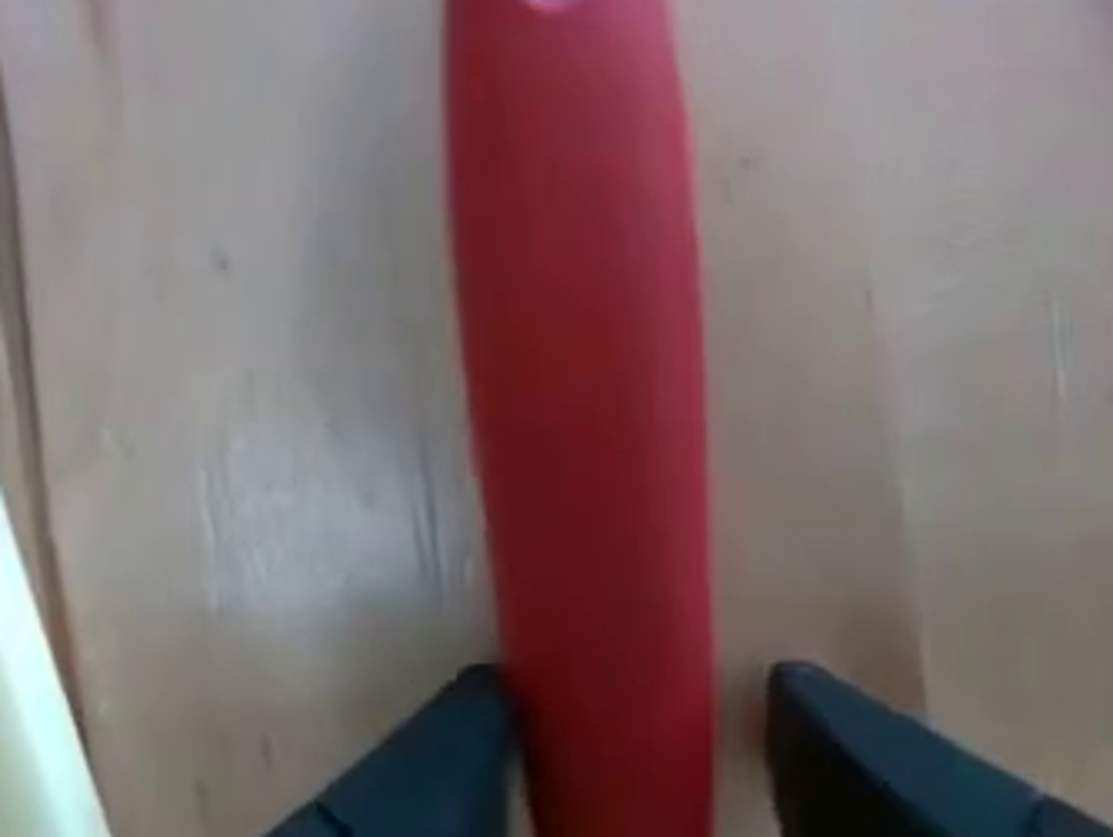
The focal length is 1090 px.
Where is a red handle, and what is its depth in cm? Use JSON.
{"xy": [568, 128], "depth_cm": 7.2}
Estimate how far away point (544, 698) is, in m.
0.082
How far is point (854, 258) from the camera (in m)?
0.083
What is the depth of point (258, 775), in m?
0.085
